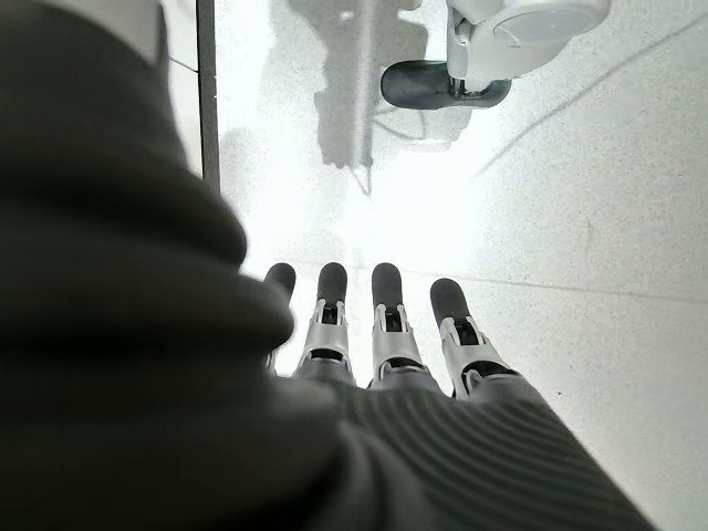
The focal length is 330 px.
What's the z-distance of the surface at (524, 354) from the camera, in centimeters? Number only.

56.3

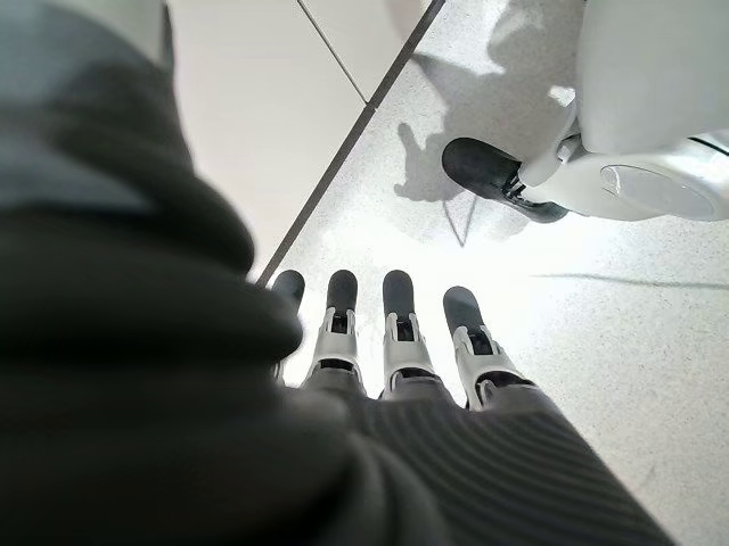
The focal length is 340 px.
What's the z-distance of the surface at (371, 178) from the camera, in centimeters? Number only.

53.7

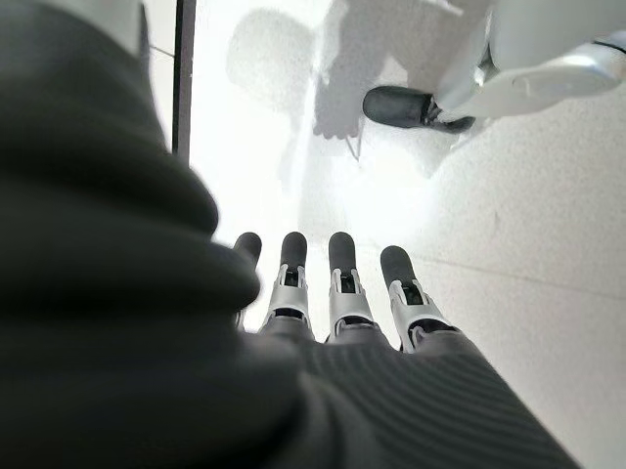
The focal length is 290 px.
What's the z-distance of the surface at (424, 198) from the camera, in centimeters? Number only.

53.3

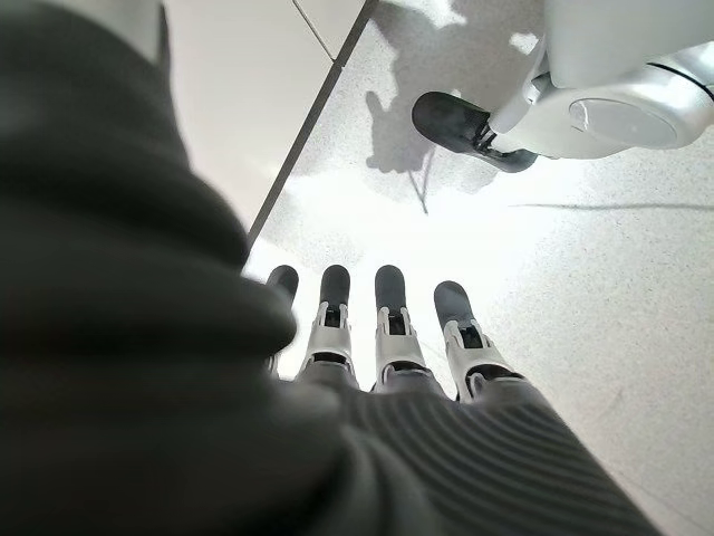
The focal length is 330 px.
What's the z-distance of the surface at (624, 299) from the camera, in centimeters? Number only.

46.6

